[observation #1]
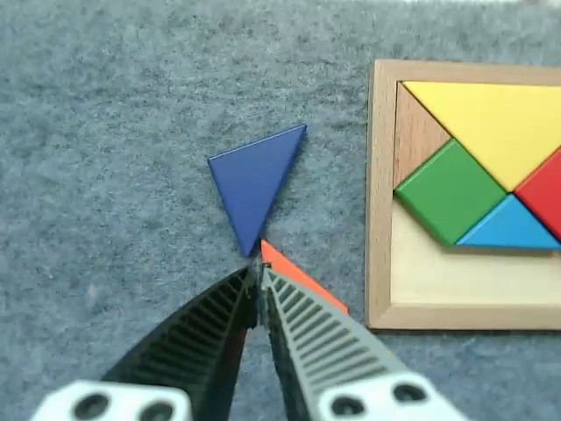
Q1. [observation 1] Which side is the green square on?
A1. right

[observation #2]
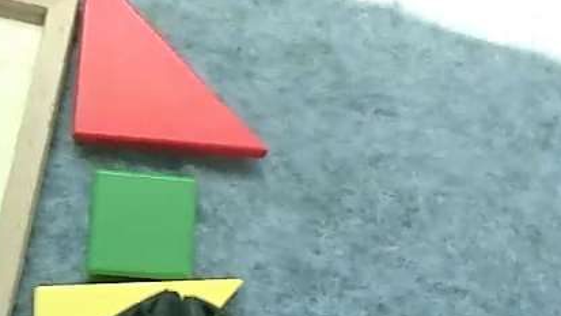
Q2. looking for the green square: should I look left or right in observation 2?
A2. left

